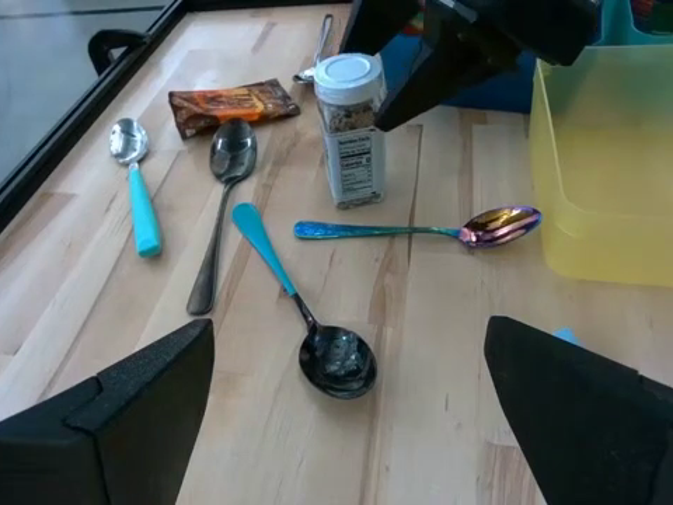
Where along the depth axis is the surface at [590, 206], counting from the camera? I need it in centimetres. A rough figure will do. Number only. 34
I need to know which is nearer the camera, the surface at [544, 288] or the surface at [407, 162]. surface at [544, 288]
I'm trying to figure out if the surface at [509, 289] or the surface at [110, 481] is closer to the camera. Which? surface at [110, 481]
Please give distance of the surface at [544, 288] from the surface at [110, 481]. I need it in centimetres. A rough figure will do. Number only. 29
